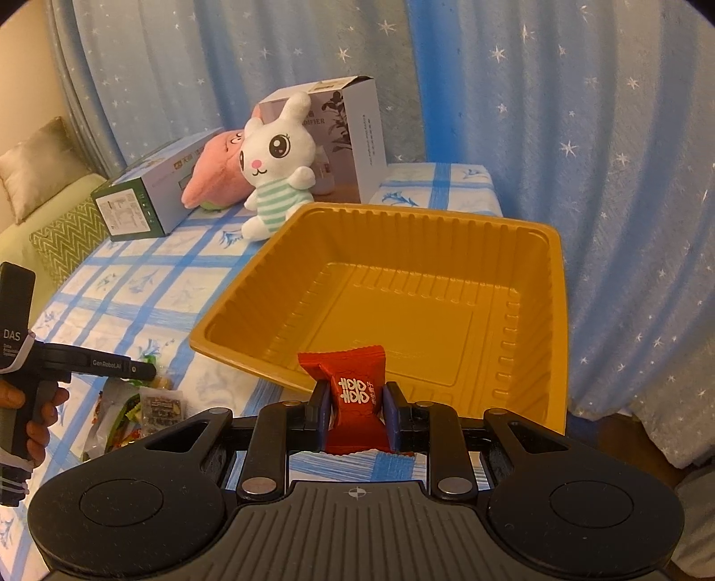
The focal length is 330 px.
Compare the depth of pixel 201,364 and pixel 93,145; which is closer to the camera?
=> Pixel 201,364.
Compare the depth of pixel 323,225 and pixel 596,212; which is closer to the camera?
=> Pixel 323,225.
Compare the depth of pixel 170,503 and pixel 409,377; which is closer to the camera?
=> Pixel 170,503.
Compute the depth of pixel 98,114 in camera coordinates. Report lengths in millimetres. Roughly is fine.
=> ~929 millimetres.
